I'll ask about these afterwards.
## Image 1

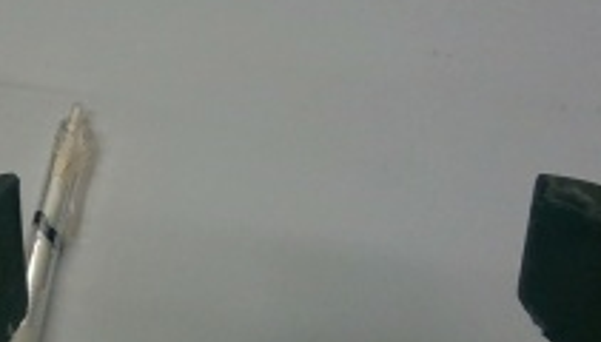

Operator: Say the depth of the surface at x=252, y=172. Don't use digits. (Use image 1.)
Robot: Twenty-three centimetres
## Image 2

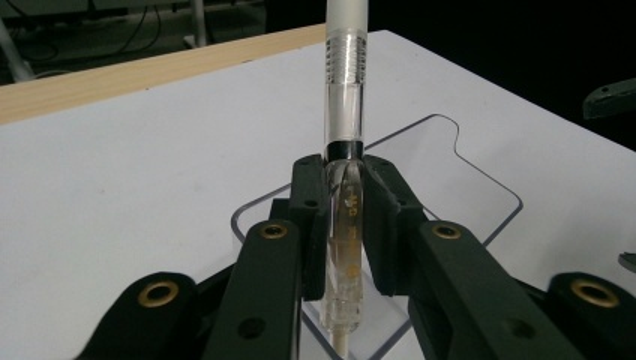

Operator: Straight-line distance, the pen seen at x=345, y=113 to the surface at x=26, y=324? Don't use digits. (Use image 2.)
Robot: Nineteen centimetres
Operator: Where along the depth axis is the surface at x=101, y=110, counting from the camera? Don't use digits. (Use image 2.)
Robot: Twenty-nine centimetres
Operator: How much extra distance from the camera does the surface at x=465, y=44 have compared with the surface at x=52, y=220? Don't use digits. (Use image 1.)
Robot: Five centimetres
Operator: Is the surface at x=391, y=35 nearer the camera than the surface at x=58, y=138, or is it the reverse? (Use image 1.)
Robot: The surface at x=58, y=138
